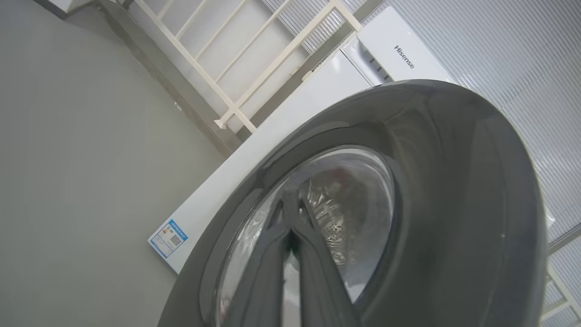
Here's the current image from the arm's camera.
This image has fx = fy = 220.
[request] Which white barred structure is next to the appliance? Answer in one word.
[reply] Railing
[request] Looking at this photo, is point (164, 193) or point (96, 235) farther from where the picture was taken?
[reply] Point (164, 193).
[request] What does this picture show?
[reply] A dark gripper in front of a large dark oval door with a clear window, on a white Hisense appliance next to a white railing.
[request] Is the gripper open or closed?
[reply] Closed, or nearly so
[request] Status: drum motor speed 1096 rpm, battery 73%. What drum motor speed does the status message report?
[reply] The reported drum motor speed is 1096 rpm.
